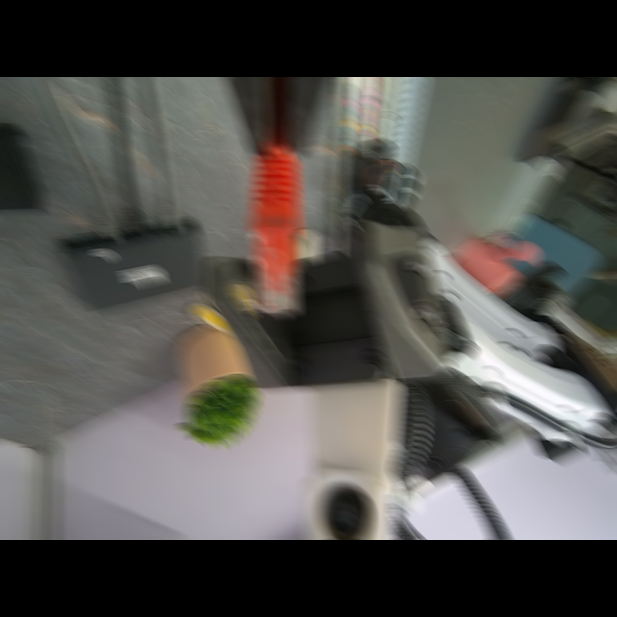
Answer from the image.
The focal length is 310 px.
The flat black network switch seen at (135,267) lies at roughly 395 millimetres from the camera.
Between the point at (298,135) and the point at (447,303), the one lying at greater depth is the point at (447,303).
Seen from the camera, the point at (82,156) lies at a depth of 296 millimetres.
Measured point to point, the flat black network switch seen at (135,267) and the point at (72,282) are 88 millimetres apart.
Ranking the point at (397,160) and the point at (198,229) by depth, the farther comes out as the point at (397,160).
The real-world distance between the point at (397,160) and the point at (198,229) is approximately 335 millimetres.
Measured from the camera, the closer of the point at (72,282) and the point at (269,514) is the point at (72,282).
